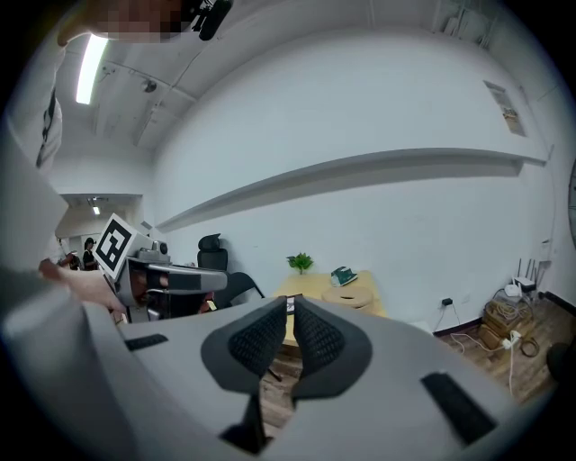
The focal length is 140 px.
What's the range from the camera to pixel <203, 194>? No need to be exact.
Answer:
48 inches.
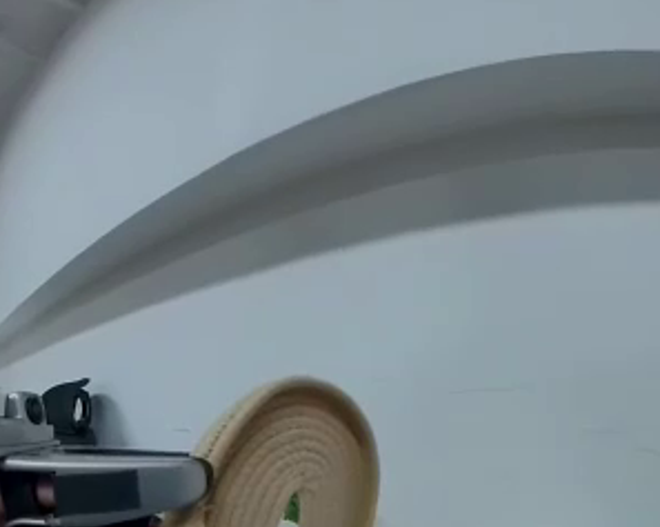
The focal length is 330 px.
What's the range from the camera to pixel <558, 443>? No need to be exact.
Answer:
16 inches.
